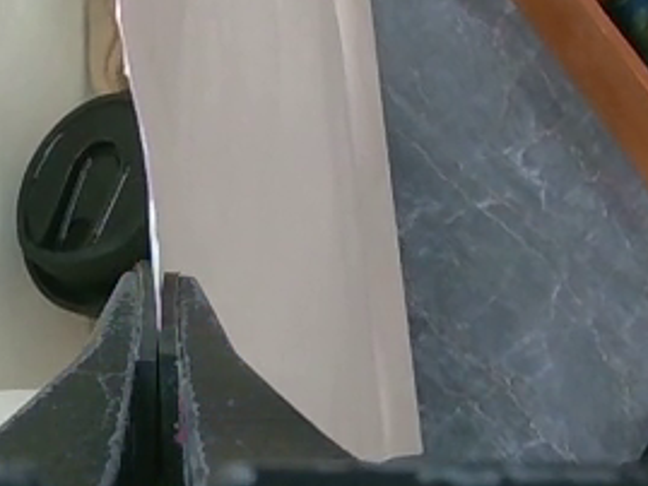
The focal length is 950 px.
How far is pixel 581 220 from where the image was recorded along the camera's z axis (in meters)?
0.49

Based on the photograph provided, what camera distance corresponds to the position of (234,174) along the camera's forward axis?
0.550 ft

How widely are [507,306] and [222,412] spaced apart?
0.40 meters

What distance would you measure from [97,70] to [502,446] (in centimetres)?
25.3

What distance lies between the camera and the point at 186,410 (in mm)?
93

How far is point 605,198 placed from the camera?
49.9 cm

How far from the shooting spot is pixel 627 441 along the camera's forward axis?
47.2 cm

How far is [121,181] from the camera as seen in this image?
311 millimetres

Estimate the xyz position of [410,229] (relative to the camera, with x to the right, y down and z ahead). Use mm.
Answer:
(41, -7, 477)

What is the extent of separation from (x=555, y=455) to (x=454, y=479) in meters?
0.45

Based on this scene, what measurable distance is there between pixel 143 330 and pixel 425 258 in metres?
0.36

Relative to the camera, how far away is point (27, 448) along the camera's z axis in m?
0.08

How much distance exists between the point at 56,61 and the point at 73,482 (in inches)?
12.97

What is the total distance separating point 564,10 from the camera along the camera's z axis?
484 millimetres

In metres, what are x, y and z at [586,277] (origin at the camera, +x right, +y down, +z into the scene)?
(0.126, 0.016, 0.488)

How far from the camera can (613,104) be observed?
1.618 feet

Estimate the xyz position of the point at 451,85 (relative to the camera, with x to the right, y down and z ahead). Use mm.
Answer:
(65, -82, 500)
